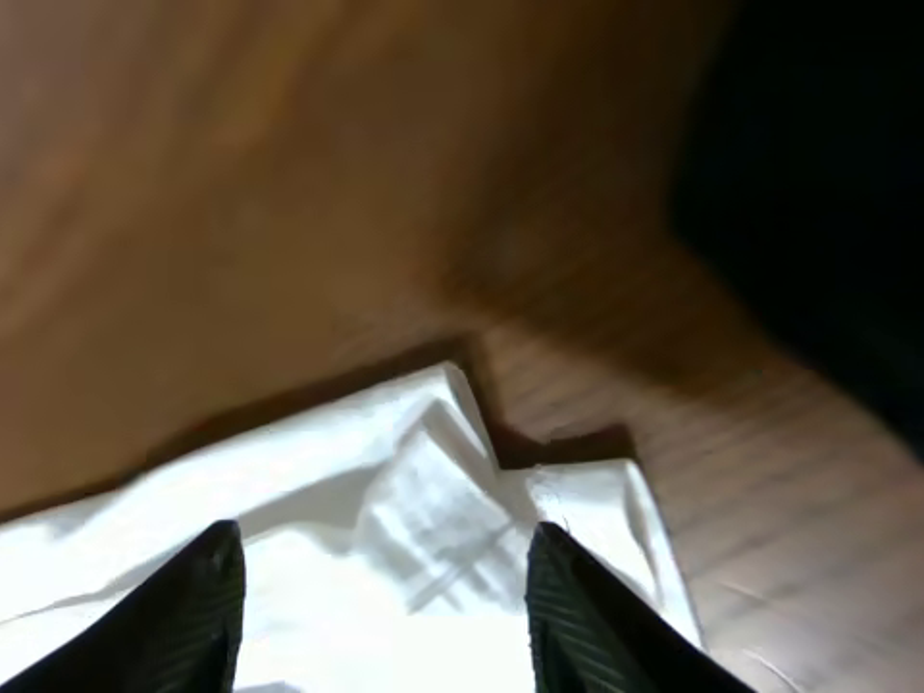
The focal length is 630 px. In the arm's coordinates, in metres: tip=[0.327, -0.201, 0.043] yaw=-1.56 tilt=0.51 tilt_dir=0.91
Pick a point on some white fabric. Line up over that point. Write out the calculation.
White fabric: pixel (374, 503)
Going straight down, the gripper lands at: (478, 472)
Error right in the image ≈ -0.026 m
Error up in the image ≈ -0.011 m
Image right, in the arm's axes = (cos(yaw), sin(yaw)) = (cos(-1.56), sin(-1.56)) = (0.011, -1.000)
Image up, in the arm's axes = (-sin(yaw), cos(yaw)) = (1.000, 0.011)
Move = error right · image right + error up · image up = -0.026 · (0.011, -1.000) + (-0.011) · (1.000, 0.011) = (-0.011, 0.026) m
Target = tip + move = (0.327, -0.201) + (-0.011, 0.026) = (0.316, -0.175) m
Length of the move = √((-0.011)² + 0.026²) = 0.028 m
Already lined up (within 0.02 m)? 0.028 ≥ 0.02, so no
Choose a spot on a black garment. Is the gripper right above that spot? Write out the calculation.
Black garment: pixel (840, 210)
Going straight down, the gripper lands at: (478, 472)
Error right in the image ≈ 0.065 m
Error up in the image ≈ 0.056 m
Image right, in the arm's axes = (cos(yaw), sin(yaw)) = (cos(-1.56), sin(-1.56)) = (0.011, -1.000)
Image up, in the arm's axes = (-sin(yaw), cos(yaw)) = (1.000, 0.011)
Move = error right · image right + error up · image up = 0.065 · (0.011, -1.000) + 0.056 · (1.000, 0.011) = (0.057, -0.064) m
Target = tip + move = (0.327, -0.201) + (0.057, -0.064) = (0.384, -0.265) m
Length of the move = √(0.057² + (-0.064)²) = 0.086 m
Lined up (within 0.02 m)? 0.086 ≥ 0.02, so no
